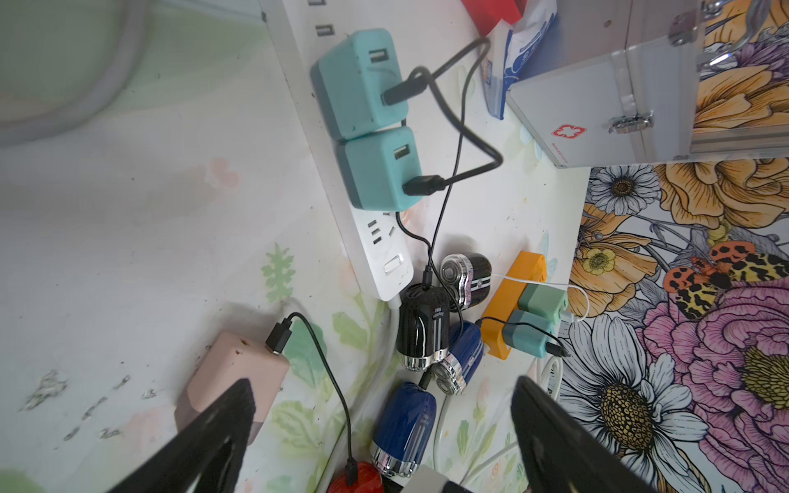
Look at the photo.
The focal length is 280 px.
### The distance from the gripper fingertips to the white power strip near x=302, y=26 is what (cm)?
Right now, the white power strip near x=302, y=26 is 17.6 centimetres from the gripper tips.

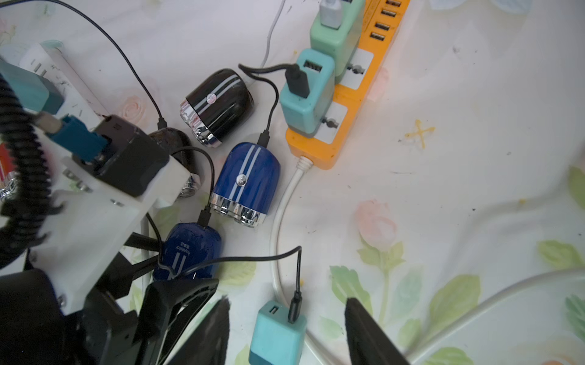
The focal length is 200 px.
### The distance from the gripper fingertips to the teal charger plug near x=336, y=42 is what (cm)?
Right now, the teal charger plug near x=336, y=42 is 15.3 centimetres from the gripper tips.

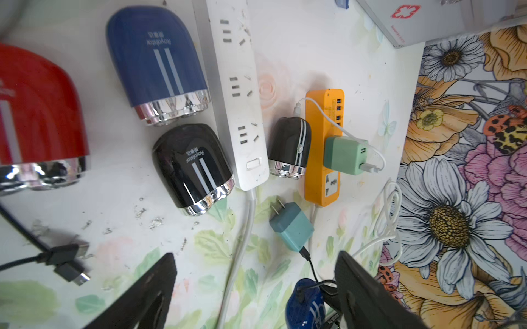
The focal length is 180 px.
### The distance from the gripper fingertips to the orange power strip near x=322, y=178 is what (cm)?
Right now, the orange power strip near x=322, y=178 is 19.3 centimetres from the gripper tips.

